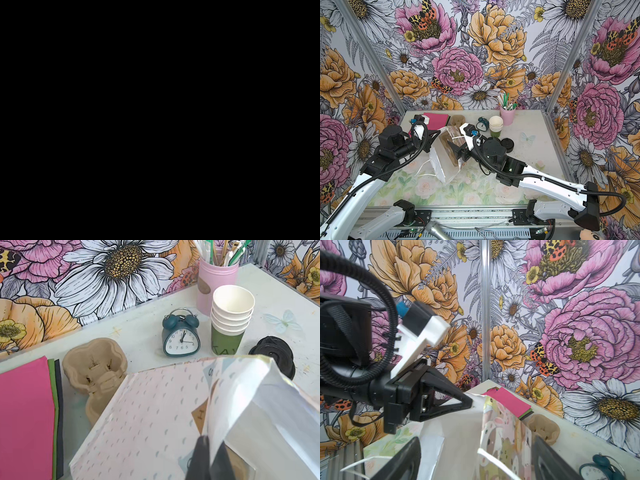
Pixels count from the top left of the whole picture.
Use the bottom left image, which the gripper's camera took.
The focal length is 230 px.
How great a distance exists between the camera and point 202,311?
0.649m

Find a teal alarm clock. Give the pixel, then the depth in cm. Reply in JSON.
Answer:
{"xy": [180, 338], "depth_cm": 52.6}

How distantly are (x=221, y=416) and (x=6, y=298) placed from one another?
573 mm

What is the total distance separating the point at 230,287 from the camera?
46.0 cm

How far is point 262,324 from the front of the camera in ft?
2.012

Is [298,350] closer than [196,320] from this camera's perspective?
No

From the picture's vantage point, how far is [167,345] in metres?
0.531

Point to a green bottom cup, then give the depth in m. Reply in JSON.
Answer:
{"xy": [227, 342], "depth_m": 0.489}

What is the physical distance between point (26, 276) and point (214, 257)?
1.362ft

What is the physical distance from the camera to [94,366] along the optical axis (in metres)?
0.538

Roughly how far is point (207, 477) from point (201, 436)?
0.020 meters

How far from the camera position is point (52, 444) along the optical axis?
0.397 meters

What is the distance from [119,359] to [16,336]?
26.6 cm

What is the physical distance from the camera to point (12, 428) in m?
0.428

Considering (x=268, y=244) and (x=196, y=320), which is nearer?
(x=196, y=320)

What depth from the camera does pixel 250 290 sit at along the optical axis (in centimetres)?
71.6

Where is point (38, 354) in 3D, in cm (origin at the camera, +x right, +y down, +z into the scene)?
(-26.1, -1.9, 59.1)

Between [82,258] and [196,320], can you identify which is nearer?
[196,320]

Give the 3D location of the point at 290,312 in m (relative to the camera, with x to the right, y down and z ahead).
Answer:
(0.404, -0.133, 0.637)
